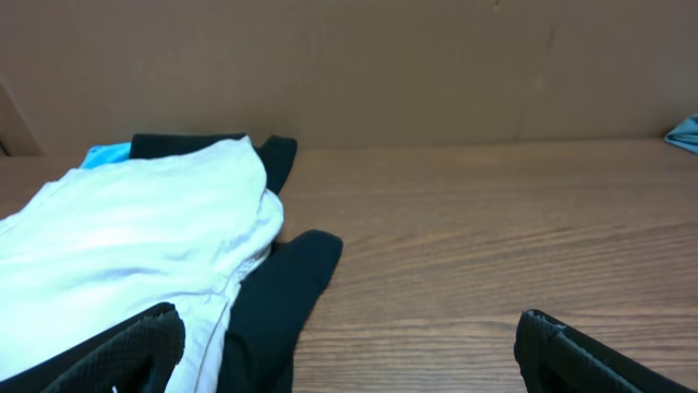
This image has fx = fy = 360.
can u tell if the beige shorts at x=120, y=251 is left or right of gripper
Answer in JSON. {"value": "left"}
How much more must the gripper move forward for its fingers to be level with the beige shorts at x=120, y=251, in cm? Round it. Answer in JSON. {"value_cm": 17}
